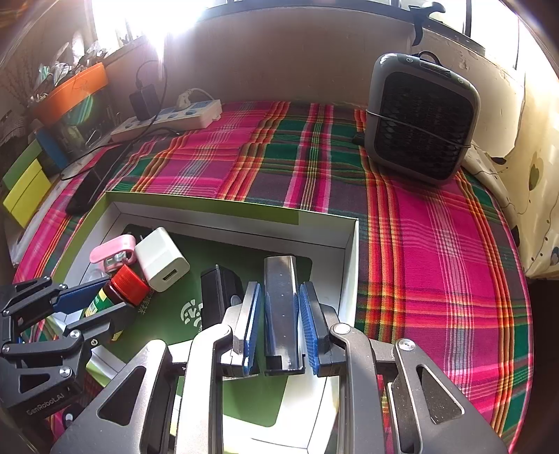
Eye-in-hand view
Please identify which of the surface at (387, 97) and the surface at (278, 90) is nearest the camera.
That would be the surface at (387, 97).
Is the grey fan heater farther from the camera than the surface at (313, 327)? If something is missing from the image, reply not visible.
Yep.
